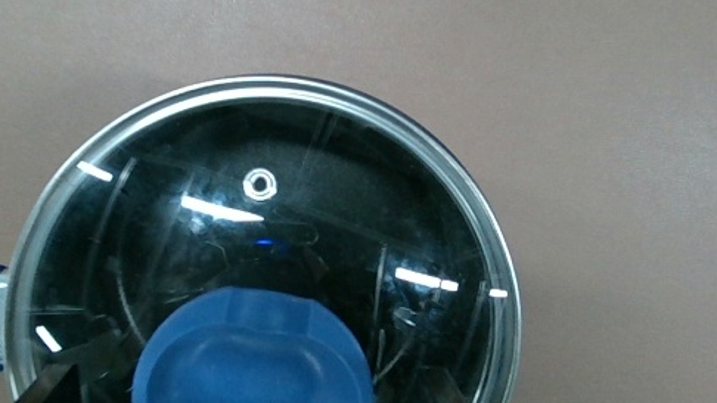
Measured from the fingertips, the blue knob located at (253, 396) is 2.4 cm away.
